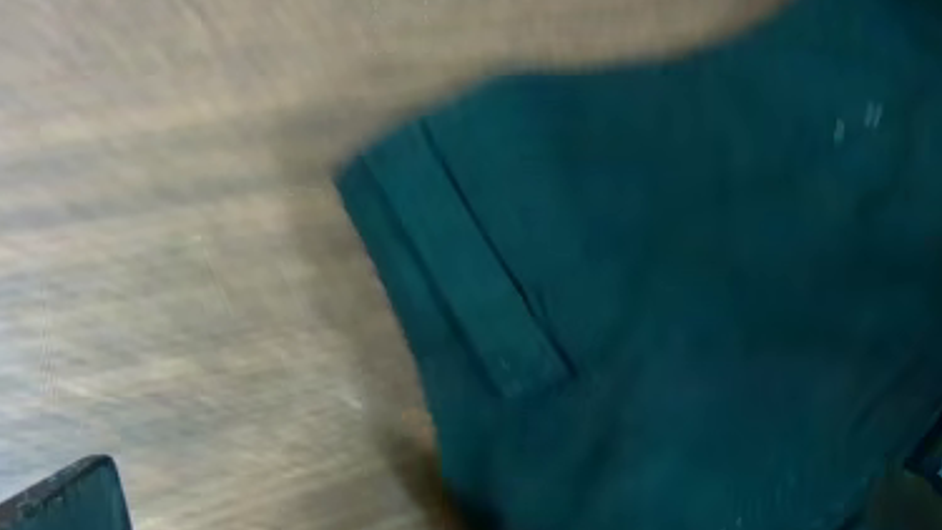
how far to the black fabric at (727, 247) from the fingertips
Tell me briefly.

Approximately 3.4 inches.

